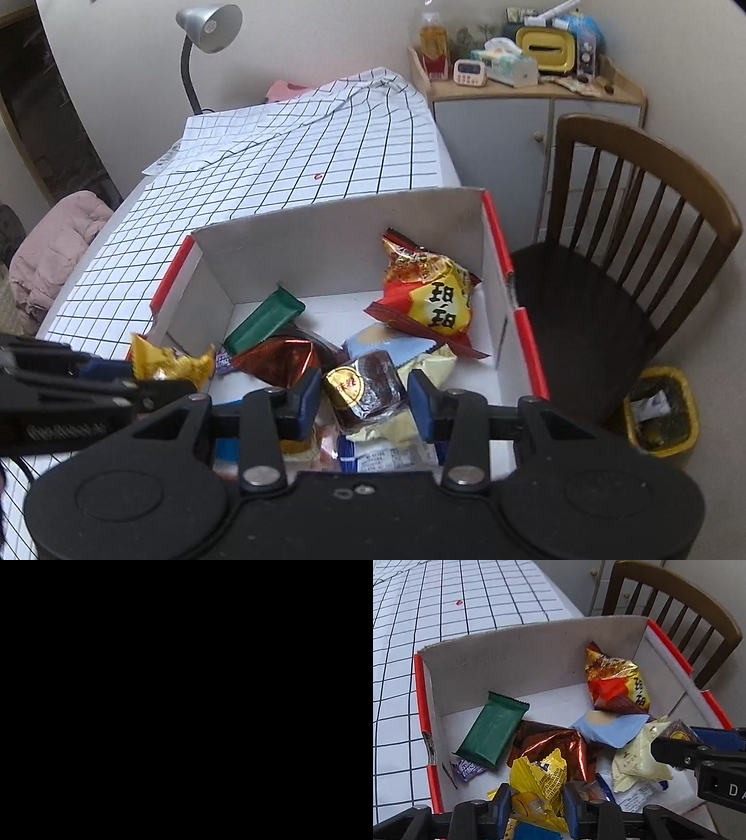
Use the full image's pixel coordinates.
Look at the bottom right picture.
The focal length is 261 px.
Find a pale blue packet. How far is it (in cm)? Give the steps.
Position in the image: (609, 727)
Endpoints: (571, 726), (640, 731)
Size in pixels = √((640 - 571)² + (731 - 726)²) = 69 px
Real size ≈ 7.7 cm
Distance from the camera = focal length × real size / size in pixels = 261 × 7.7 / 69 = 29.1 cm
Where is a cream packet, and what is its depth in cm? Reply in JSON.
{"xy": [637, 760], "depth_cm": 24.7}
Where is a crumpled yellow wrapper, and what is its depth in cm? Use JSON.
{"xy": [539, 784], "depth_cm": 13.4}
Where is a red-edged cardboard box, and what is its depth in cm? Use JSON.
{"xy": [525, 659], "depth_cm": 28.7}
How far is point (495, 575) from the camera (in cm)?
52.3
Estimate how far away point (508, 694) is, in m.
0.325
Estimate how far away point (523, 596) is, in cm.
47.6
